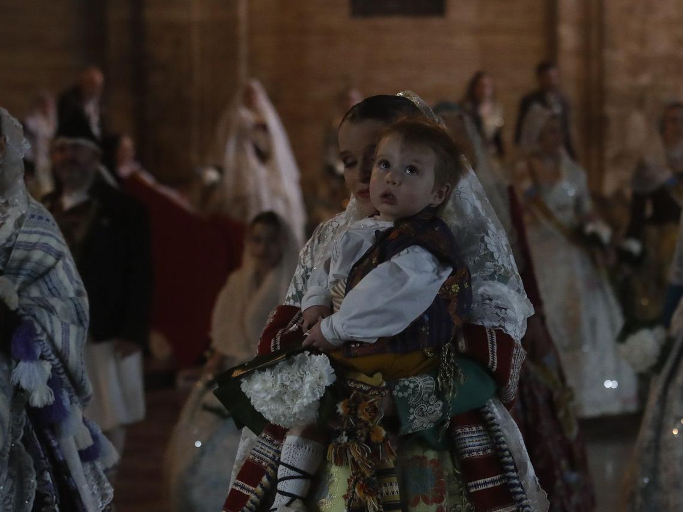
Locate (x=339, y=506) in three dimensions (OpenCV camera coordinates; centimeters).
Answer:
(0, 57, 380)

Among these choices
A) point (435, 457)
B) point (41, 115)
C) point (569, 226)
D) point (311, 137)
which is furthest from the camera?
point (311, 137)

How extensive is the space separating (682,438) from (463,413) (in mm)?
2555

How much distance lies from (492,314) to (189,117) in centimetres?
1452

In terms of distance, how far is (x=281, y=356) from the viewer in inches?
147

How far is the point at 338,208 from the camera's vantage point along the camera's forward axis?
14262 millimetres

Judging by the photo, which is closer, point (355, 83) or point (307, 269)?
point (307, 269)

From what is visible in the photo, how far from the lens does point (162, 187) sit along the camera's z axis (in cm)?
1235

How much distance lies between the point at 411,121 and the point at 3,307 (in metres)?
1.44

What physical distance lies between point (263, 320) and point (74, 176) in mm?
1060

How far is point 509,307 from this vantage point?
3.90m

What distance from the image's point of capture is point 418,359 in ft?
12.3

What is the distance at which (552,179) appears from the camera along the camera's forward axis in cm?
1016

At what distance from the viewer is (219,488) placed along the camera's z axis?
283 inches

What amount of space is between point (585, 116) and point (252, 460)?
595 inches

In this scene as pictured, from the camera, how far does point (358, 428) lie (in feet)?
12.3

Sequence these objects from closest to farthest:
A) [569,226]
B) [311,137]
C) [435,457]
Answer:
[435,457] < [569,226] < [311,137]

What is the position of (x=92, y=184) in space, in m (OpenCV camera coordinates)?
(-1.11, -0.32, 7.42)

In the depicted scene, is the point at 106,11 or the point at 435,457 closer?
the point at 435,457

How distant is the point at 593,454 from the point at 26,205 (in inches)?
202

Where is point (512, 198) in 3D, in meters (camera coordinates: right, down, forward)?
(0.69, -0.23, 6.63)

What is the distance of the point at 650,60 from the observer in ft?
61.0

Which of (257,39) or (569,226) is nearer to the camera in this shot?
(569,226)
